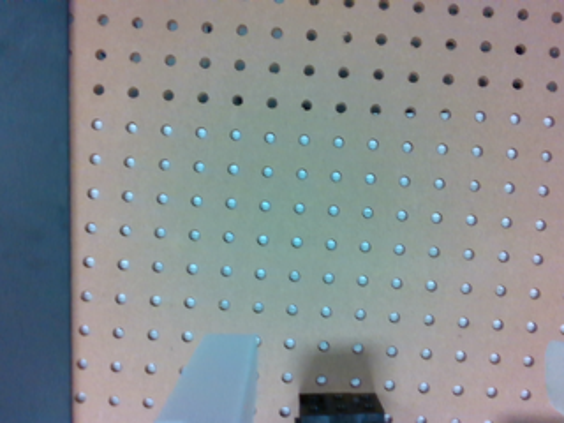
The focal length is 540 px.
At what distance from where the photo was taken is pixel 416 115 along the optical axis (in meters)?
0.399

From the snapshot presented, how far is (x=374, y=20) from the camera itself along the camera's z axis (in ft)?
1.302

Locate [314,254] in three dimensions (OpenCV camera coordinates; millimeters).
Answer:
(23, 33, 402)

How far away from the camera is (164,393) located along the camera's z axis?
40.5cm

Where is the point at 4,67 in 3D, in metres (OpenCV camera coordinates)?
(-0.202, -0.103, 0.394)

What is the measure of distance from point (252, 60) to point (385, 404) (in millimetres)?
273

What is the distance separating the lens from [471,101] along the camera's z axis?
0.399 m

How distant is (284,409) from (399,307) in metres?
0.114

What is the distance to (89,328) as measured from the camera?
404 millimetres

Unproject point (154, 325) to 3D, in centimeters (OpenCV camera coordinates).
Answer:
(-9.6, 8.5, 40.4)

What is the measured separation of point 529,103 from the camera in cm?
39.9

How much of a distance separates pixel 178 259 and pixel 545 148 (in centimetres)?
28.2

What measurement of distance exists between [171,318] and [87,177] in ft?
0.399

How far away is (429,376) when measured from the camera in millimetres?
404

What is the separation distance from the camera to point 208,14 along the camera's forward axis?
39.7 cm

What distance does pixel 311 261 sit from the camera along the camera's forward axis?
40.2 cm

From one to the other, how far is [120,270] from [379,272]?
19.2 centimetres

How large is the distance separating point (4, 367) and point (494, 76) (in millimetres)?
417
